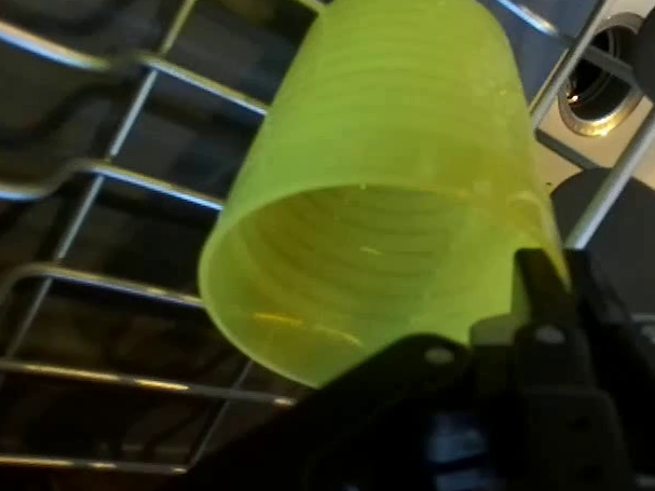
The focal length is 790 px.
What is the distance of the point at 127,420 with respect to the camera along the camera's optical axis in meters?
0.264

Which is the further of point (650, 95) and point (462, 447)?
point (650, 95)

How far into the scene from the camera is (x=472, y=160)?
0.510 ft

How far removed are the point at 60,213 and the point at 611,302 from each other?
150mm

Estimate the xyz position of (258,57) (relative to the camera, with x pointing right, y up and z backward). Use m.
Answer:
(-0.019, 0.053, -0.225)

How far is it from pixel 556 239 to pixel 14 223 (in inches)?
5.62

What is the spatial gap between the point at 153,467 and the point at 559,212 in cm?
15.8

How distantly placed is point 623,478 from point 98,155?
17.1cm

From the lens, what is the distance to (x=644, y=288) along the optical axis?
204 millimetres

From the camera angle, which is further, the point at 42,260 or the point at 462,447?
the point at 42,260

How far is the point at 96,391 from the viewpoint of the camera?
254mm

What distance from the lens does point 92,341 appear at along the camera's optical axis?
0.808 feet

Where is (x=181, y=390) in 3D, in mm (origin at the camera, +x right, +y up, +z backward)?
(-46, -47, -264)

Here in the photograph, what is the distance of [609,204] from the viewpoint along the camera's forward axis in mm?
192

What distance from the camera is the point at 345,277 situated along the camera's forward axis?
20.6 centimetres

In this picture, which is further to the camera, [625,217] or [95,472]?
[95,472]

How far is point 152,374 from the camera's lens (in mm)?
261

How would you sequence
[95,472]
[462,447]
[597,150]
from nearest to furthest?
1. [462,447]
2. [95,472]
3. [597,150]

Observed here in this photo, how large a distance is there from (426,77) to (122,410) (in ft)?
0.504

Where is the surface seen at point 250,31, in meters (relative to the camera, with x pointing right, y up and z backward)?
(-0.021, 0.059, -0.220)

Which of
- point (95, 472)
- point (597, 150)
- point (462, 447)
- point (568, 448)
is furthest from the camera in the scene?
point (597, 150)

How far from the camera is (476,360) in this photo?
0.414ft

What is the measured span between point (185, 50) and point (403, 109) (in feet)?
0.260
